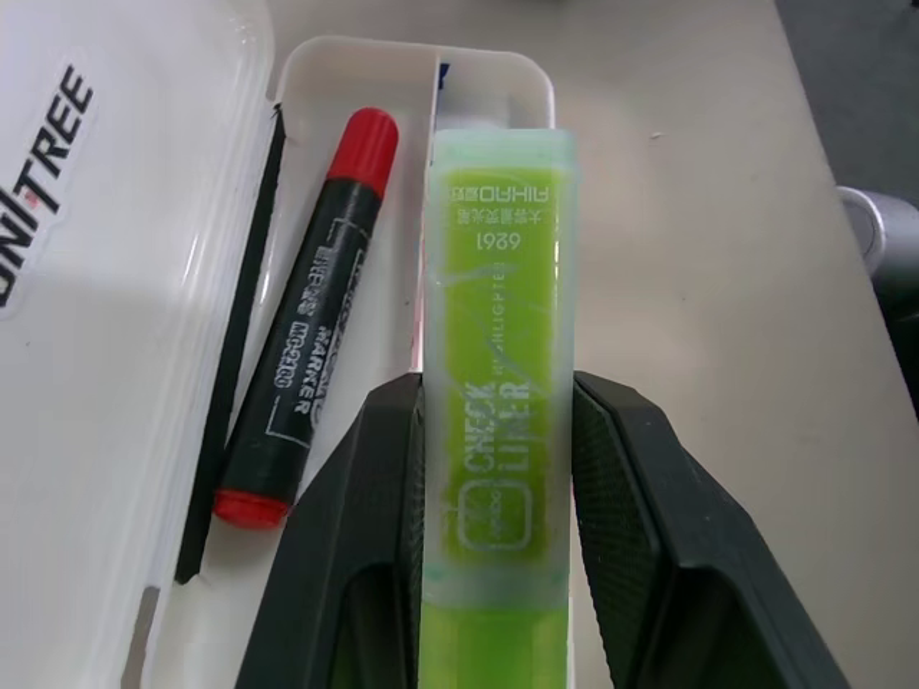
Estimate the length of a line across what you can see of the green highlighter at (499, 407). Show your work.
True size ≈ 2.3 cm
Edges: (427, 406), (570, 409)
Size in pixels = √((570 − 427)² + (409 − 406)²) = 143 px
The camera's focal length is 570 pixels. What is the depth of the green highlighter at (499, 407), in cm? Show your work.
Depth = focal length × true size / size in pixels = 570 × 2.3 / 143 = 9.2 cm
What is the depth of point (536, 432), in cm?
8.7
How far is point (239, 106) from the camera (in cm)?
16.1
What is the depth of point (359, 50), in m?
0.18
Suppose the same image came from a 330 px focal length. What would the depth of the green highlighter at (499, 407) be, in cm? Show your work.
Depth = focal length × true size / size in pixels = 330 × 2.3 / 143 = 5.3 cm
